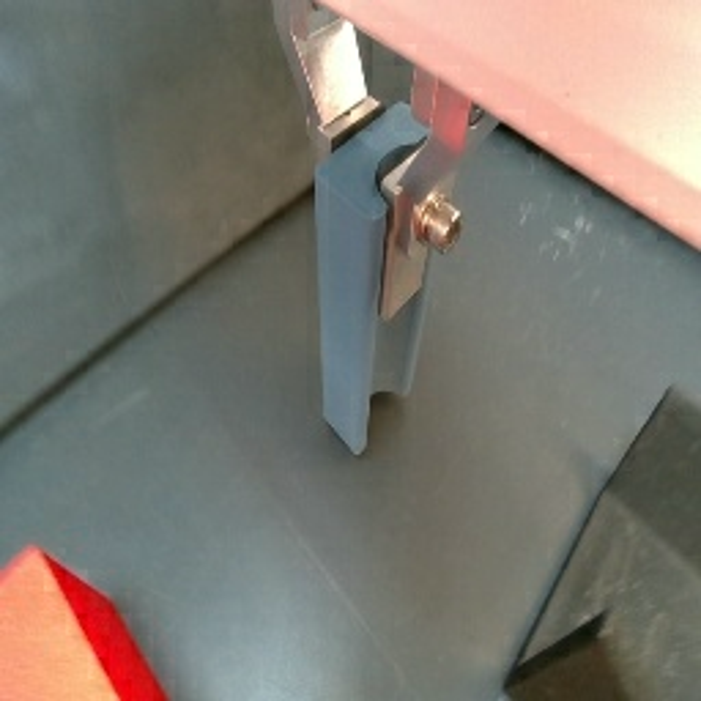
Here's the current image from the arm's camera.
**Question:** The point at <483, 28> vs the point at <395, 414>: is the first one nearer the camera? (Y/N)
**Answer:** Y

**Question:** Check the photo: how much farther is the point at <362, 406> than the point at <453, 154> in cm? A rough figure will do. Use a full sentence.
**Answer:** Subtracting the depth of the point at <453, 154> from that of the point at <362, 406> gives 7 cm.

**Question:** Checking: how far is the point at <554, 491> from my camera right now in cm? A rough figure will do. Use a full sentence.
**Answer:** From where the picture was taken, the point at <554, 491> is about 19 cm away.

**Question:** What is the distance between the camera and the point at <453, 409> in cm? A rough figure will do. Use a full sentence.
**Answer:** The range from the camera to the point at <453, 409> is 21 cm.

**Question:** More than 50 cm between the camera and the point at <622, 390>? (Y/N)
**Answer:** N

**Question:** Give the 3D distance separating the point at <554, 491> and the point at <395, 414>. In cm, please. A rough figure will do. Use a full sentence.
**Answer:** Measured point to point, the point at <554, 491> and the point at <395, 414> are 7 cm apart.

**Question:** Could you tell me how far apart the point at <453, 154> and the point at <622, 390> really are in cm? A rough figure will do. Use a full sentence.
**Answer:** Taking depth into account, the point at <453, 154> and the point at <622, 390> are 16 cm apart.

